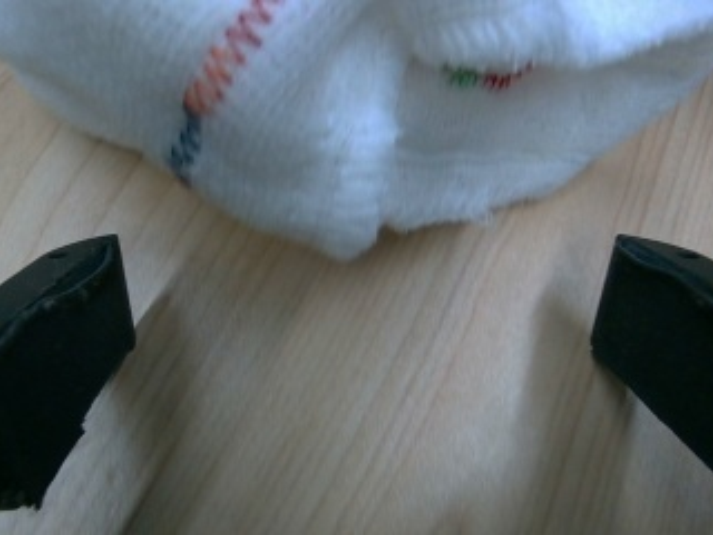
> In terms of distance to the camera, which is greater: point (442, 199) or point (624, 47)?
Point (442, 199).
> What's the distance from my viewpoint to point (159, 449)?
8.6 centimetres.
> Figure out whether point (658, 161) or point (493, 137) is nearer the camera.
Point (493, 137).
